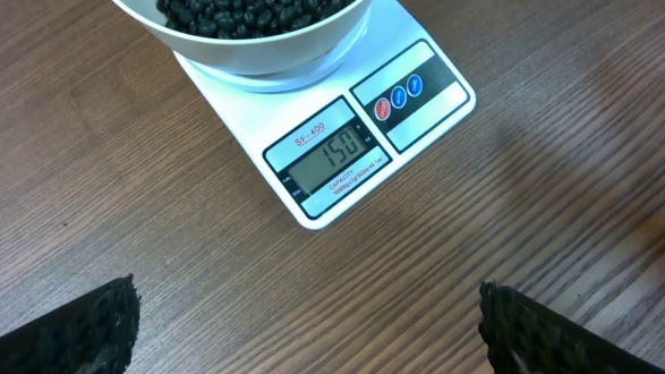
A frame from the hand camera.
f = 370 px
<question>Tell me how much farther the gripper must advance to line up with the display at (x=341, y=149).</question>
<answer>The display at (x=341, y=149) lies ahead of the gripper tips, along the gripper axis, by 0.154 m.</answer>
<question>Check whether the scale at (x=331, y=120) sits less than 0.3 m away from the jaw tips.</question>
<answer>yes</answer>
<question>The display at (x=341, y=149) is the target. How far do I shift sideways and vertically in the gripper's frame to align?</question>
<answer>To center the display at (x=341, y=149) on the tool axis, the gripper moves 0.016 m right and 0.021 m down.</answer>
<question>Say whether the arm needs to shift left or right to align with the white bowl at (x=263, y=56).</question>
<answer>Relative to the end effector, the white bowl falls on the left.</answer>
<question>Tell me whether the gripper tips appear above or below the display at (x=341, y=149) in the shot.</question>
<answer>The gripper tips appear below the display at (x=341, y=149) in the shot.</answer>
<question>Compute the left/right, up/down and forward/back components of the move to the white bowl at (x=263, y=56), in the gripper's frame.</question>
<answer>Measured from the fingertips in gripper coordinates, the white bowl at (x=263, y=56) lies 0.027 m left, 0.043 m up and 0.118 m forward.</answer>
